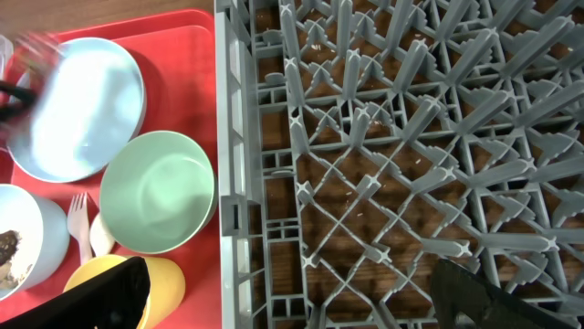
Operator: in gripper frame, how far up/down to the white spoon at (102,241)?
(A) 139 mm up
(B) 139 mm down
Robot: (B)
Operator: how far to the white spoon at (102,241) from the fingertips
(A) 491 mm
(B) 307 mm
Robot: (B)
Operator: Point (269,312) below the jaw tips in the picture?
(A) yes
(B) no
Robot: (A)
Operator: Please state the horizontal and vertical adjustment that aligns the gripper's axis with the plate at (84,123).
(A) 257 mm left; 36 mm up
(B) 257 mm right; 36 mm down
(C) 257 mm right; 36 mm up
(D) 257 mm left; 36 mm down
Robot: (D)
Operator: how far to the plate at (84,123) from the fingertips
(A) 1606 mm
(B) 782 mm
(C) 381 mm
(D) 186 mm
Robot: (C)
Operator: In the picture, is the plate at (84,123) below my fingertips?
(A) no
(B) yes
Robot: (A)
